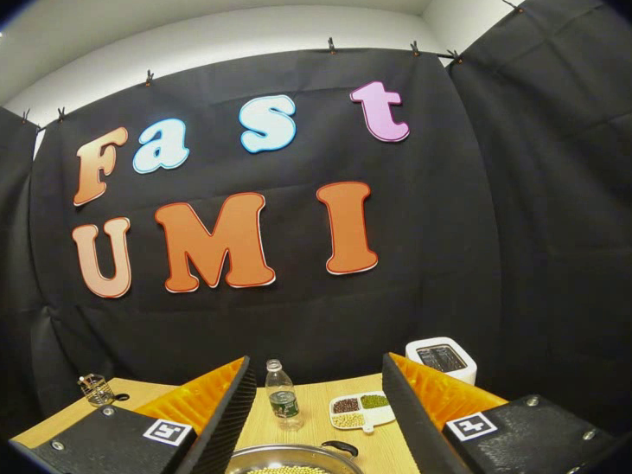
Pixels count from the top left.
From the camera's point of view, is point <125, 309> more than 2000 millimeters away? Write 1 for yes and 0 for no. 0
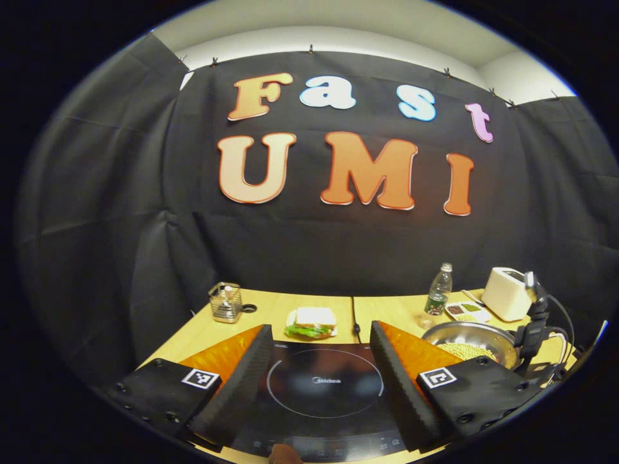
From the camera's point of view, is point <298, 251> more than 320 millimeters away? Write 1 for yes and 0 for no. 1
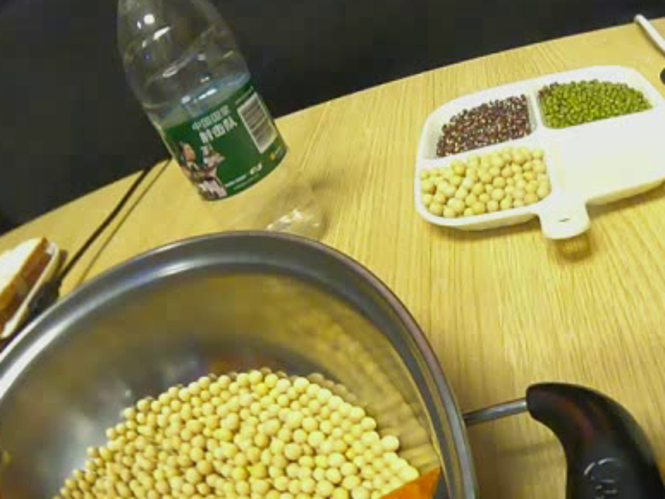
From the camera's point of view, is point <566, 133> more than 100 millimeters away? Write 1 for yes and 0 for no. 1
